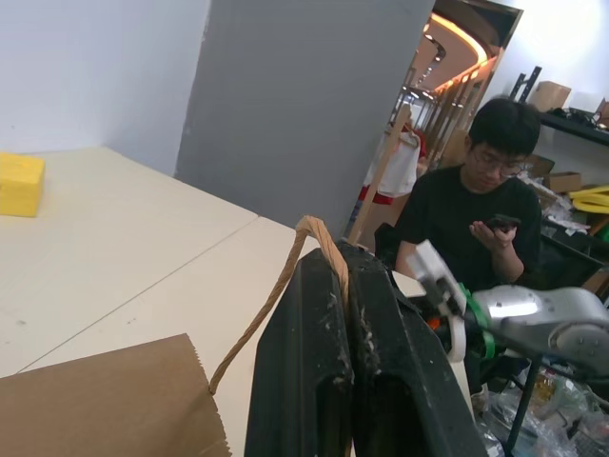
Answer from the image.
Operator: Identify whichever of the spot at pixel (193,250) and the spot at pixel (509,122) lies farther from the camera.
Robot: The spot at pixel (509,122)
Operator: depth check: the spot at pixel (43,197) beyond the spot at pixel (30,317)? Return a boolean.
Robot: True
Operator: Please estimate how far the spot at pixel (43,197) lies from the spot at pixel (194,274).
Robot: 0.243 metres
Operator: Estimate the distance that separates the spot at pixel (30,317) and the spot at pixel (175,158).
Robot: 0.698 metres
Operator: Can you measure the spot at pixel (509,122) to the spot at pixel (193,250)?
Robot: 0.768 metres
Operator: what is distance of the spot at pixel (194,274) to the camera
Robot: 0.466 metres
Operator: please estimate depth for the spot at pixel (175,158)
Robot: 0.963 metres
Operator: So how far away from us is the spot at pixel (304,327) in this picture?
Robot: 0.063 metres
